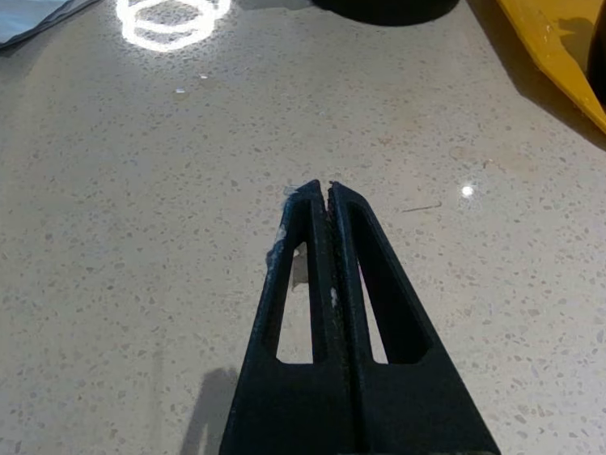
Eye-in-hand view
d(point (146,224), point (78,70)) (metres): 0.160
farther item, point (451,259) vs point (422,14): point (422,14)
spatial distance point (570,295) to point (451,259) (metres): 0.064
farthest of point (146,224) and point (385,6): point (385,6)
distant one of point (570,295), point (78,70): point (78,70)
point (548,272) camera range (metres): 0.295
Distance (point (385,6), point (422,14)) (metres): 0.033
